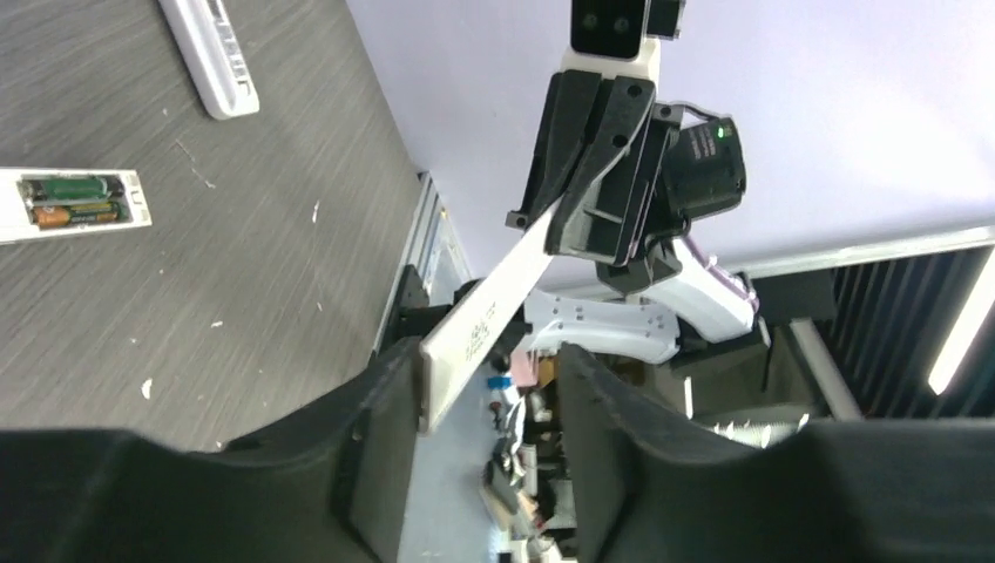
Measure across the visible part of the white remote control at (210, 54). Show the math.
Physical size: about 3.9 cm
Endpoints: (186, 65), (237, 43)
Apparent size = sqrt((237 - 186)^2 + (65 - 43)^2) = 56 px
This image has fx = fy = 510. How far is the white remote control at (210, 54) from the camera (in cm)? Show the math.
Depth = focal length * physical size / apparent size = 510 * 3.9 / 56 = 35.5 cm
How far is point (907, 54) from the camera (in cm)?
64.9
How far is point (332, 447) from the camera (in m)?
0.069
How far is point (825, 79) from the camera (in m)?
0.675
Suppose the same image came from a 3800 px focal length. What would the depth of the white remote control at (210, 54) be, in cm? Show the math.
Depth = focal length * physical size / apparent size = 3800 * 3.9 / 56 = 264.6 cm
